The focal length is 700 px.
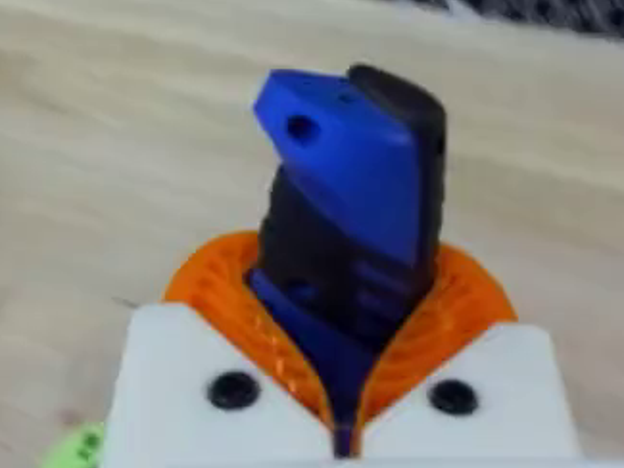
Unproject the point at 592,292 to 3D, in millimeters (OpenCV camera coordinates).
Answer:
(194, 40, 485)

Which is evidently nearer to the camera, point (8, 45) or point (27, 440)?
point (27, 440)

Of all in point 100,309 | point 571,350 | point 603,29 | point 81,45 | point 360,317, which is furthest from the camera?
point 603,29

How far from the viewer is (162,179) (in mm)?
558

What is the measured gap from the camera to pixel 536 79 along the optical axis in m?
0.562

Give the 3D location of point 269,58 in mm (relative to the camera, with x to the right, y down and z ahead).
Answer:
(-36, -151, 598)

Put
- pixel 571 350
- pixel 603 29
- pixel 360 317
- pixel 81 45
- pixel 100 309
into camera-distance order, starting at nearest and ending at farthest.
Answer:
pixel 360 317
pixel 571 350
pixel 100 309
pixel 81 45
pixel 603 29

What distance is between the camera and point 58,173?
57.0 centimetres

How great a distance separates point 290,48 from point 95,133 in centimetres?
17.9

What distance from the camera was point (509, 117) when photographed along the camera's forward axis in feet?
1.804

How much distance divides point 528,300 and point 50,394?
1.105 feet

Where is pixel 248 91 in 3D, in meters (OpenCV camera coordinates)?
(-0.053, -0.120, 0.586)

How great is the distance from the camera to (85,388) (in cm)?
49.3

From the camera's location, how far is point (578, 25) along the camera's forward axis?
4.882 feet

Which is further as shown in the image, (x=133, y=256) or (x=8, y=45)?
(x=8, y=45)

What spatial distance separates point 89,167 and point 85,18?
0.162 m

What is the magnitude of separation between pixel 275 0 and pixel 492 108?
0.219 metres

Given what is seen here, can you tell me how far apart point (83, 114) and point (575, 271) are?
1.350 ft

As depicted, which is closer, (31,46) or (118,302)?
(118,302)

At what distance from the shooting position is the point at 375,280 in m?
0.172

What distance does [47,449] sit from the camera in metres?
0.477

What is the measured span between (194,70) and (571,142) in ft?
1.034

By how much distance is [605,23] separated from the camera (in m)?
1.452
